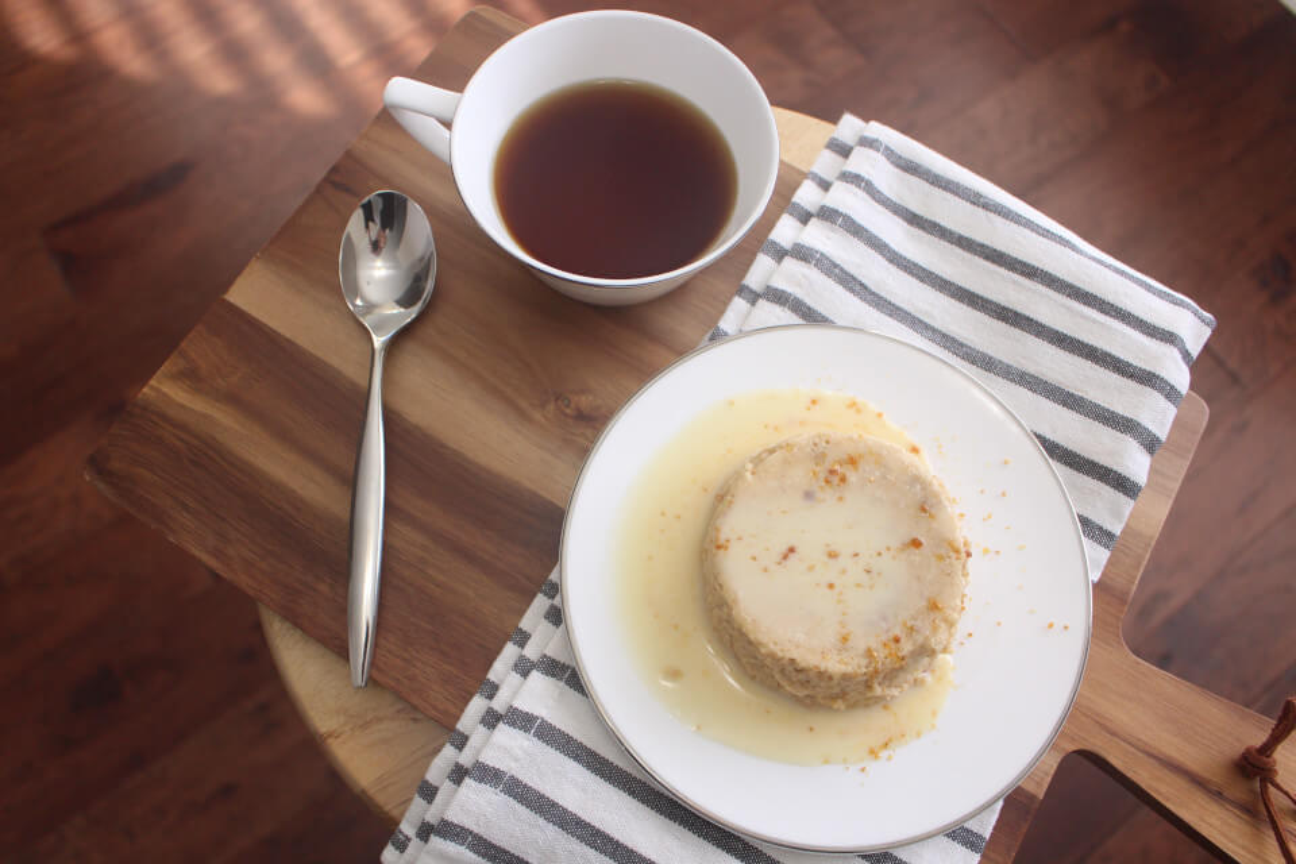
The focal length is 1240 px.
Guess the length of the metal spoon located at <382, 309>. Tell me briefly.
Estimated 163 millimetres.

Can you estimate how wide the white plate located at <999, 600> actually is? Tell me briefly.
Something like 157 millimetres.

